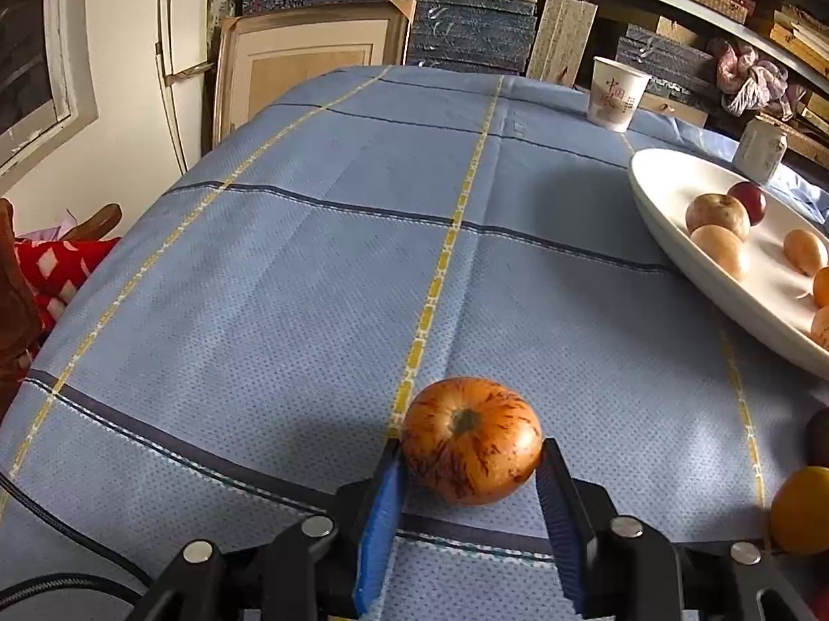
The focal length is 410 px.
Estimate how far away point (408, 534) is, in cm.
11.6
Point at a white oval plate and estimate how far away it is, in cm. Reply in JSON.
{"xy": [674, 227], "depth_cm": 18.8}
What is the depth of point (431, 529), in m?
0.118
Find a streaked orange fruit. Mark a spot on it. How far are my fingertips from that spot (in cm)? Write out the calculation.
Where the fingertips would meet: pixel (469, 456), depth ≈ 13.1 cm
Streaked orange fruit: pixel (472, 440), depth ≈ 10.5 cm
Forward = object depth − fingertip depth = 10.5 − 13.1 = -2.6 cm
Right of the fingertips ≈ 0.1 cm
Down from the fingertips ≈ -1.1 cm
Distance = √(forward² + right² + down²) = √((-2.6)² + 0.1² + (-1.1)²) = 2.8 cm
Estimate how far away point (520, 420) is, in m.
0.111
